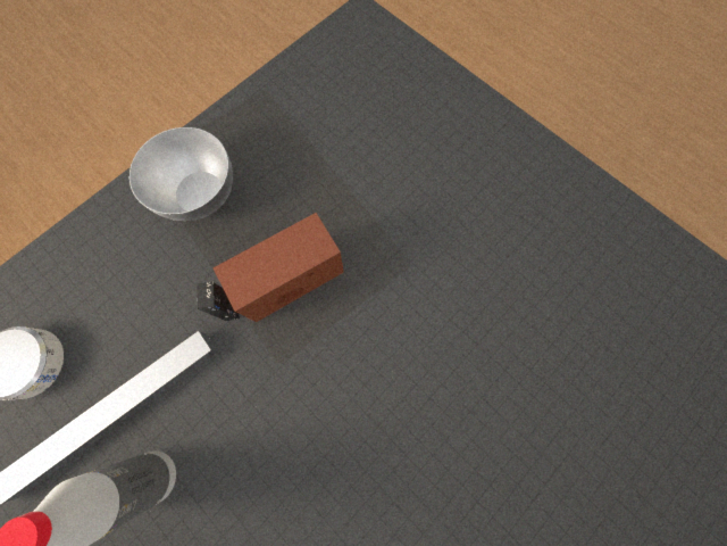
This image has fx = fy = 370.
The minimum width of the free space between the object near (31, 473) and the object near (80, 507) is 47 millimeters.
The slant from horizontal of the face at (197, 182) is 0 deg.
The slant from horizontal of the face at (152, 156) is 78 deg.
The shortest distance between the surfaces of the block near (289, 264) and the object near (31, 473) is 59 millimeters.
